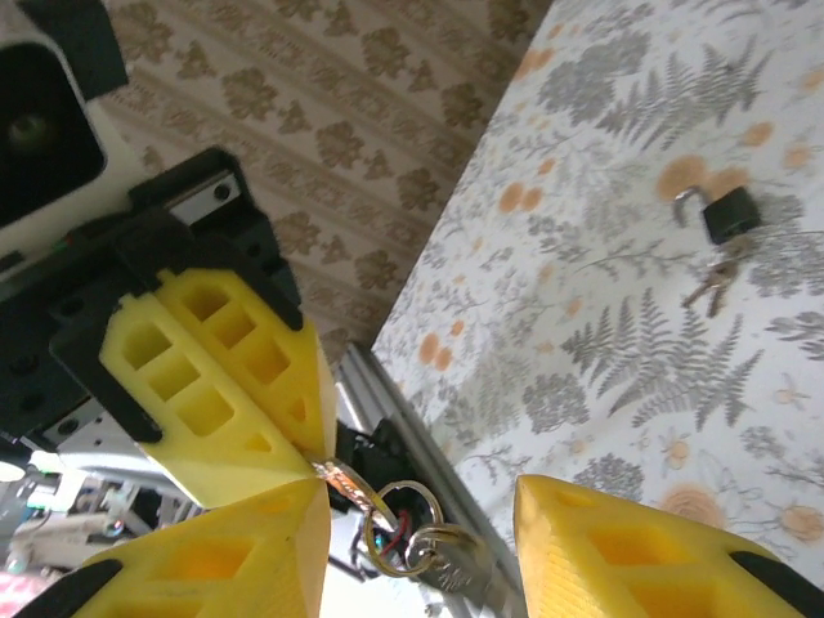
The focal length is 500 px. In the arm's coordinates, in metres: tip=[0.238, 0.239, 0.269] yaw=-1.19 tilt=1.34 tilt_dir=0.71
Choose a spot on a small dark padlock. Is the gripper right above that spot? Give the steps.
Small dark padlock: at (729, 213)
Spot straight below the gripper: right of the image
Gap right in the image ≈ 0.035 m (as if seen from straight overhead; perspective puts the point's pixel left of the landing spot)
Gap up in the image ≈ 0.230 m
Image right, in the arm's axes = (cos(yaw), sin(yaw)) = (cos(-1.19), sin(-1.19)) = (0.372, -0.928)
Image up, in the arm's axes = (-sin(yaw), cos(yaw)) = (0.928, 0.372)
Move = gap right · image right + gap up · image up = 0.035 · (0.372, -0.928) + 0.230 · (0.928, 0.372) = (0.226, 0.053) m
Target = tip + move = (0.238, 0.239) + (0.226, 0.053) = (0.464, 0.292) m
Length of the move = √(0.226² + 0.053²) = 0.232 m
Lined up (within 0.02 m)? 0.232 ≥ 0.02, so no
